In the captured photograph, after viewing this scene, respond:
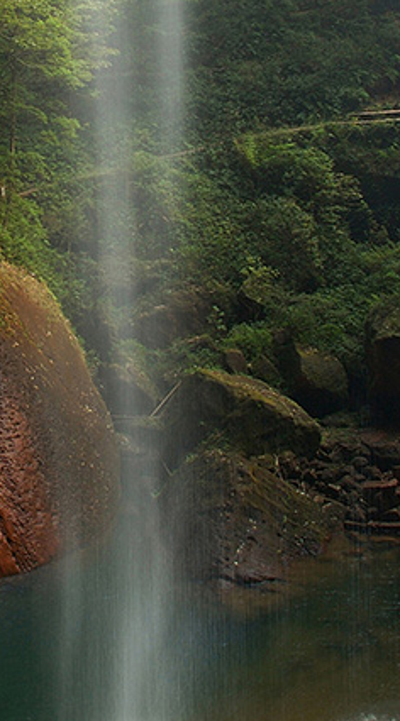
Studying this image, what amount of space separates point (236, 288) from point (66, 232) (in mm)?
3446

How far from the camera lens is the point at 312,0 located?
81.5ft

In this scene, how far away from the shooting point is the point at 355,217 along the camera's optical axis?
19.3 meters

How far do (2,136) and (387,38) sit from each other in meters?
11.3

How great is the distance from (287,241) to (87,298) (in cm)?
442

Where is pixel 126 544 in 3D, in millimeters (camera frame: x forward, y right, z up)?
(12144, -960, -2367)

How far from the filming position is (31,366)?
12067mm

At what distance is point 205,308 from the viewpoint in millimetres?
17008

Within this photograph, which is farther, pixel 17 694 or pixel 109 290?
pixel 109 290

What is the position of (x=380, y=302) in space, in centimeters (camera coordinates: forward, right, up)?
(1645, 326, 107)

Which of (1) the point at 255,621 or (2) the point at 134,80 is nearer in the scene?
(1) the point at 255,621

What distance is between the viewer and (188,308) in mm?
16803

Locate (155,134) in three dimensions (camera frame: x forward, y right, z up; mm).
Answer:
(20637, -1040, 5231)

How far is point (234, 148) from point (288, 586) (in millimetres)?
11981

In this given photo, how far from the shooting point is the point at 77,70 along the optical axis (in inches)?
627

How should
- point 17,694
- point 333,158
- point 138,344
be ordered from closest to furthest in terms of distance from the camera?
point 17,694
point 138,344
point 333,158

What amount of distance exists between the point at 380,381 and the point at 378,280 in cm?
338

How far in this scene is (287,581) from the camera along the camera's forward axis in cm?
1092

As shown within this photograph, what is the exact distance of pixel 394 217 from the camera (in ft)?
63.3

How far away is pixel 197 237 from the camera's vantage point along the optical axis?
18199 millimetres

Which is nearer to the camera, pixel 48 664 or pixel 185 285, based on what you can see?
pixel 48 664

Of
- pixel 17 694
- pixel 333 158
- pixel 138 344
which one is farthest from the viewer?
pixel 333 158

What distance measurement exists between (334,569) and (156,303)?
7.04m
